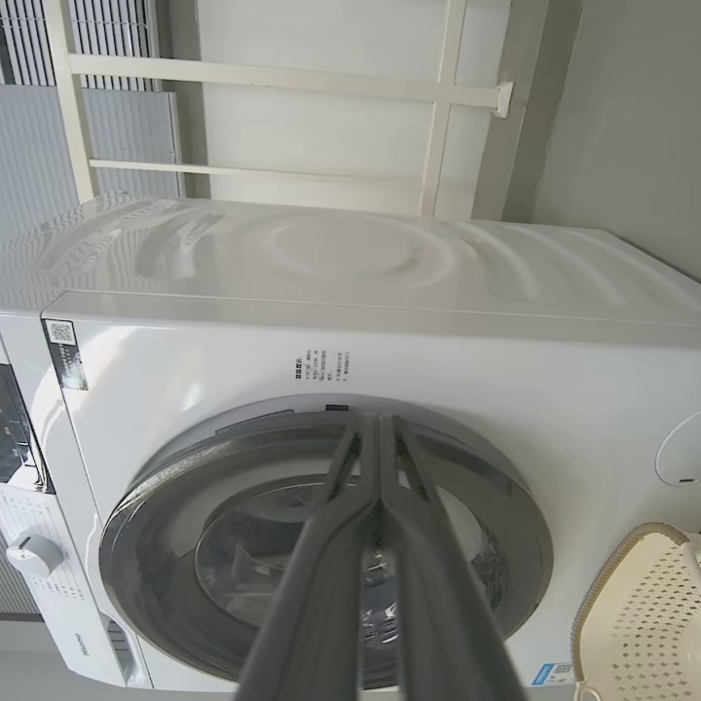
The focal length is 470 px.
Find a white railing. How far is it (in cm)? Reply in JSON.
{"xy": [440, 93], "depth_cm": 92.0}
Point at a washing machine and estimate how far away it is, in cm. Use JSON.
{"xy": [164, 347], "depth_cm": 36.7}
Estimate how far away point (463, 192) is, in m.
1.06
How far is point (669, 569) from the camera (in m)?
0.48
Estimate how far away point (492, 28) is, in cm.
95.4
